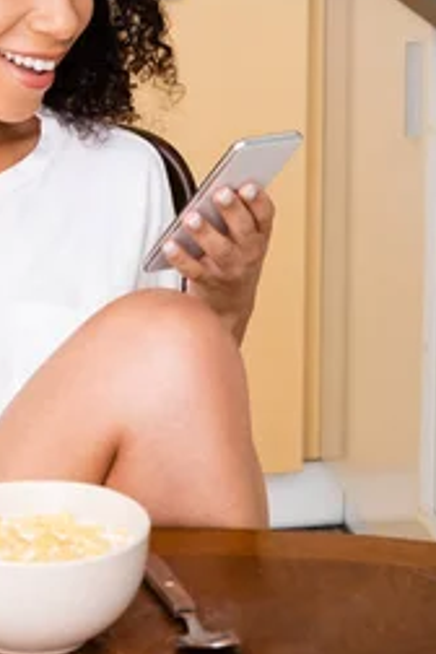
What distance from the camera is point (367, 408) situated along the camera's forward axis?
11.6 ft

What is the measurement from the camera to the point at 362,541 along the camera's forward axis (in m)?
1.73

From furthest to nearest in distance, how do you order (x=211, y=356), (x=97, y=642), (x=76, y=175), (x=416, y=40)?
(x=416, y=40) → (x=76, y=175) → (x=211, y=356) → (x=97, y=642)

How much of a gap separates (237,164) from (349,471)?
170cm

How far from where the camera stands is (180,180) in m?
2.33

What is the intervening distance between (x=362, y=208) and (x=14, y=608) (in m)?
2.05

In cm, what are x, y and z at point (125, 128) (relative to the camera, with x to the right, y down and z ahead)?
(-8, -18, 236)

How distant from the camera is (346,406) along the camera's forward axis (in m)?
3.64

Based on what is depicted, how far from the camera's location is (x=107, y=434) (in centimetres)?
190

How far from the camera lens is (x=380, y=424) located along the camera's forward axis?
347 centimetres

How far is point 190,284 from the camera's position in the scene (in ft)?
7.21

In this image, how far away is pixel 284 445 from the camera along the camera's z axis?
3723 mm

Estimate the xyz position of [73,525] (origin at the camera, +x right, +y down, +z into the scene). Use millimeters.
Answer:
(-87, 120, 1587)

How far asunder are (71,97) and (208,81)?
1.18 metres

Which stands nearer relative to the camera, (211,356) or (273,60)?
(211,356)

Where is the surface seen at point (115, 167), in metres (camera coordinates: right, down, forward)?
(-0.09, -0.14, 2.30)

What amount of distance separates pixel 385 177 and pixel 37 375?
146 centimetres

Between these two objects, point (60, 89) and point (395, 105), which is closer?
point (60, 89)

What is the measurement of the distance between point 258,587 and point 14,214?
706 mm

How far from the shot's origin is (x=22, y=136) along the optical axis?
7.59 ft

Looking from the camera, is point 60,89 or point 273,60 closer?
point 60,89

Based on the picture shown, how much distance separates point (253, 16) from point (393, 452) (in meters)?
0.60

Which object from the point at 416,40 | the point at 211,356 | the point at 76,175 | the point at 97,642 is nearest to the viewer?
the point at 97,642
